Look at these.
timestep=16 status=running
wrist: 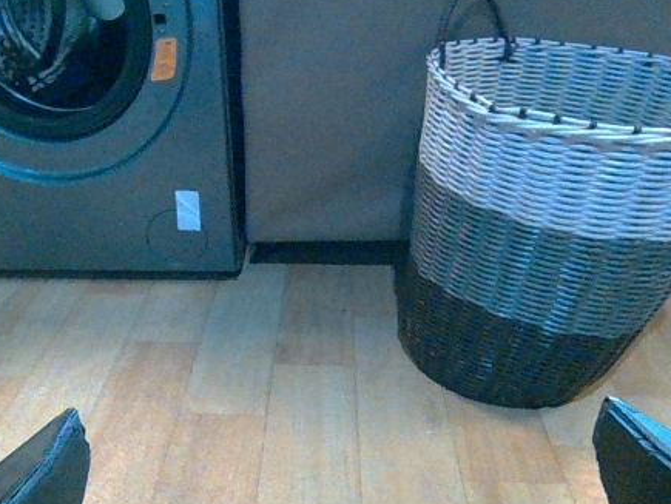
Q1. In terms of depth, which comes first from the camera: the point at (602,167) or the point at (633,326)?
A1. The point at (602,167).

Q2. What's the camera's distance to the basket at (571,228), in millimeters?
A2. Approximately 734 millimeters.

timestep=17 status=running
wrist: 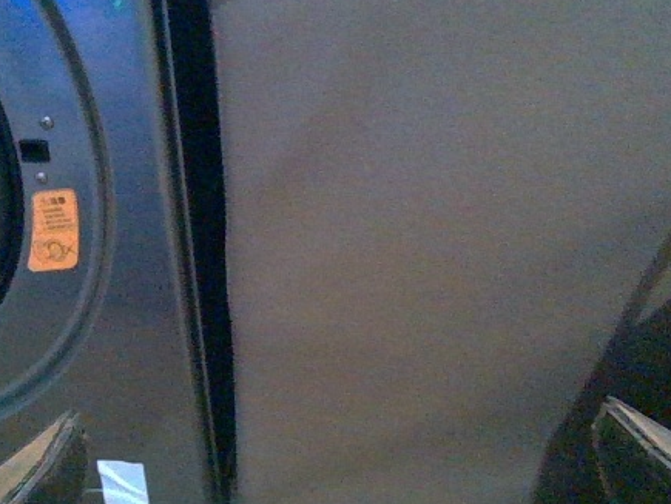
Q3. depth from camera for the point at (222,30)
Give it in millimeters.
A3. Approximately 292 millimeters.

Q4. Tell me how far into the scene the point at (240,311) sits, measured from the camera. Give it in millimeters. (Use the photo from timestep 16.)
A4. Approximately 1049 millimeters.

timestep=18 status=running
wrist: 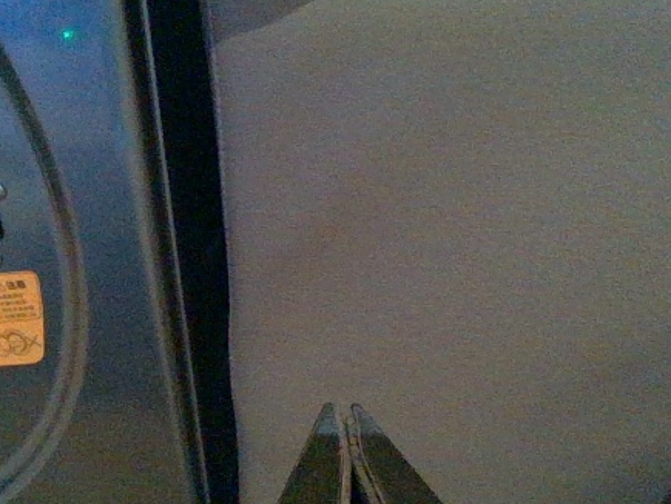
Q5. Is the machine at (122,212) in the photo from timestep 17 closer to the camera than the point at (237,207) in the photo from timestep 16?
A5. Yes.

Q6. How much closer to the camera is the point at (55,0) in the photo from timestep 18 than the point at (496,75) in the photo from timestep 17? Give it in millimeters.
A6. 54 millimeters.

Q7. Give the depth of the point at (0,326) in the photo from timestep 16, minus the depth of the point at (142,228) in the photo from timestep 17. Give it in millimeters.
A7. 645 millimeters.

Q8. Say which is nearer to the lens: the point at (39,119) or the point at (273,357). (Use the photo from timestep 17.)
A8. The point at (39,119).

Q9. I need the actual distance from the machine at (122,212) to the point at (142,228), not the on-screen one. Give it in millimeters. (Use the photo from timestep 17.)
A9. Approximately 15 millimeters.

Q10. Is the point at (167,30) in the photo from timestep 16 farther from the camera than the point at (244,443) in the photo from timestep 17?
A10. Yes.

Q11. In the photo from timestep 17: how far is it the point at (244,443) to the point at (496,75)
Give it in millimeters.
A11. Approximately 319 millimeters.

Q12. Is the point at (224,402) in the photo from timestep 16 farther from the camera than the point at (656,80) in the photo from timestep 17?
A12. Yes.

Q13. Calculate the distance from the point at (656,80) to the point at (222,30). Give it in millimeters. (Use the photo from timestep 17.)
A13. Approximately 197 millimeters.

